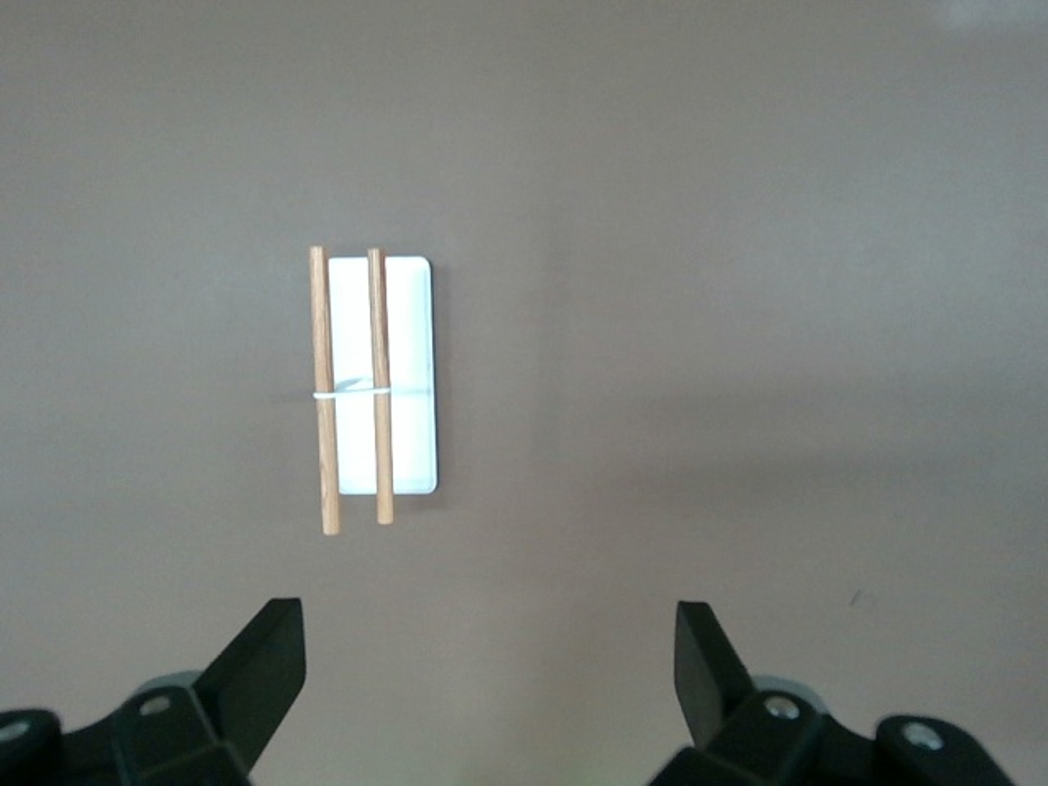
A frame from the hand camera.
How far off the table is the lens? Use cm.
about 65.2 cm

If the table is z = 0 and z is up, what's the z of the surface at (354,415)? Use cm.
about 5.1 cm

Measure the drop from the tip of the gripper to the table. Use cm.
about 49.6 cm

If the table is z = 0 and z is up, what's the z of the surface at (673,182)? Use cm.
about 0.0 cm

